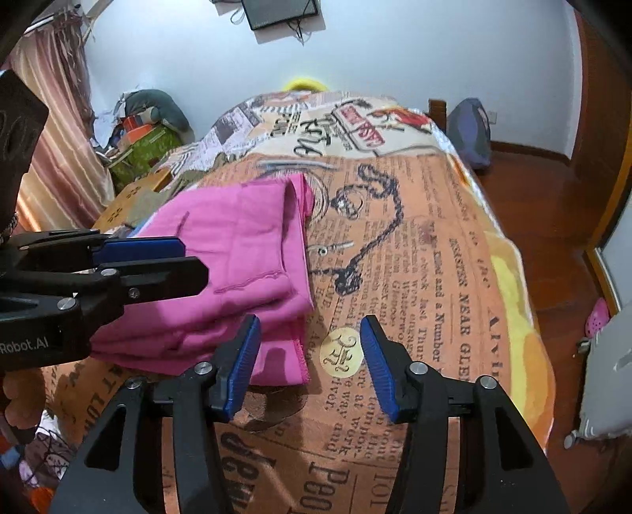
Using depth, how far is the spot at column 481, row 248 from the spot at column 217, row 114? Approximately 1.795m.
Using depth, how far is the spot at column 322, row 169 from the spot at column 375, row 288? Approximately 0.216m.
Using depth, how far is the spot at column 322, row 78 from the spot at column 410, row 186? Approximately 1.345m.
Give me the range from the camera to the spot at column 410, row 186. About 0.288m from the camera.
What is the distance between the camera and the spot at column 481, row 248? Somewhere near 0.214m.
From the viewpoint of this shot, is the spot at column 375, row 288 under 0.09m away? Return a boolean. false
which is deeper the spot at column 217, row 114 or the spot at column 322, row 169 The spot at column 217, row 114, I'd say.
